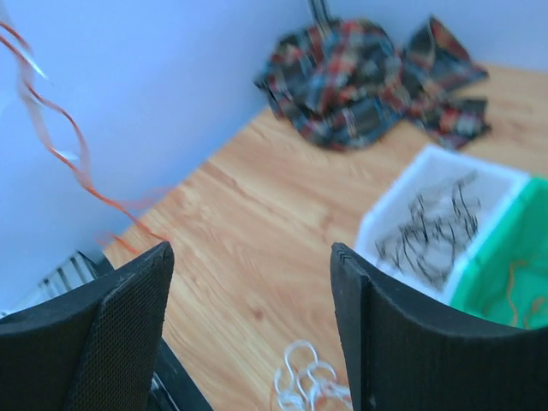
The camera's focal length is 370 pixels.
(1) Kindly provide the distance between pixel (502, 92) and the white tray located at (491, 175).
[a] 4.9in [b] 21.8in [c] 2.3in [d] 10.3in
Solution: d
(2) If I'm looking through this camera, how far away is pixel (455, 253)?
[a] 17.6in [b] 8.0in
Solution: a
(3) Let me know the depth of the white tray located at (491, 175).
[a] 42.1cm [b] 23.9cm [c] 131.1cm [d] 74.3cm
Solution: a
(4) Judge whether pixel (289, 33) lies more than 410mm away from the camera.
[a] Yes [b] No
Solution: a
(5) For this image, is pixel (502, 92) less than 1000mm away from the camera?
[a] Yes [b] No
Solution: a
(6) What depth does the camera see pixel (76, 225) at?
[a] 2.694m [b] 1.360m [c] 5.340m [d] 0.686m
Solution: d
